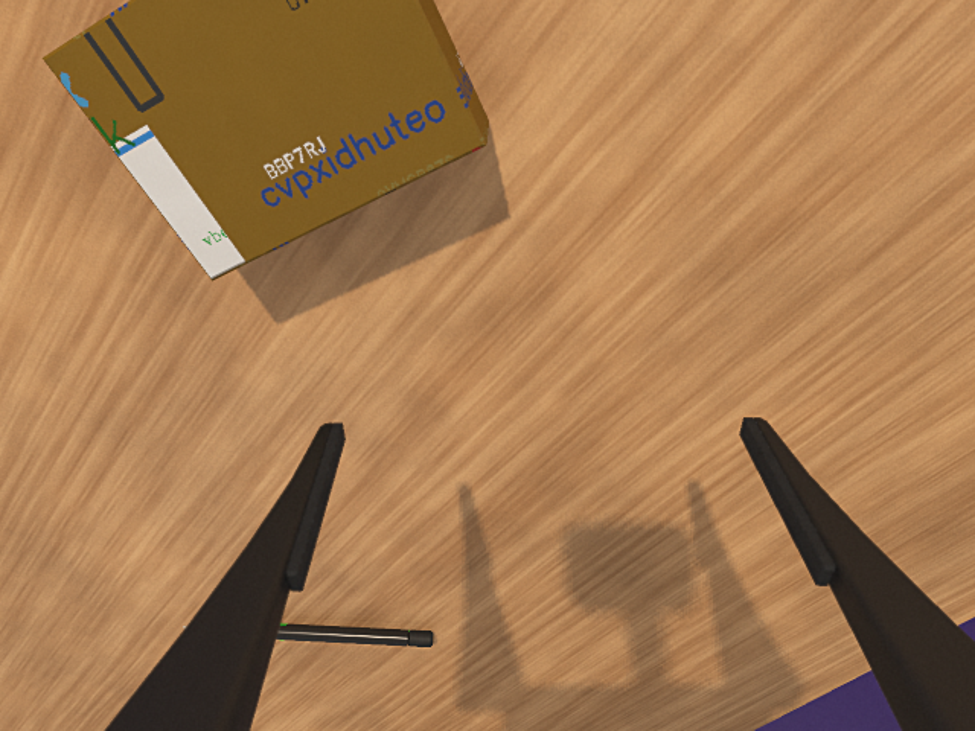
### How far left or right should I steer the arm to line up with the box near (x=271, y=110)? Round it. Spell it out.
six centimetres left

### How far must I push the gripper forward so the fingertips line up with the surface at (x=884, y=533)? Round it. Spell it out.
nine centimetres

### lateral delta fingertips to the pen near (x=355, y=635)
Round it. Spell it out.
seven centimetres left

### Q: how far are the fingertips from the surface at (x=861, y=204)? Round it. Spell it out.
fourteen centimetres

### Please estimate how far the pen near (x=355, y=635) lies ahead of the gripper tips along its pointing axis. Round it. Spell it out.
eight centimetres

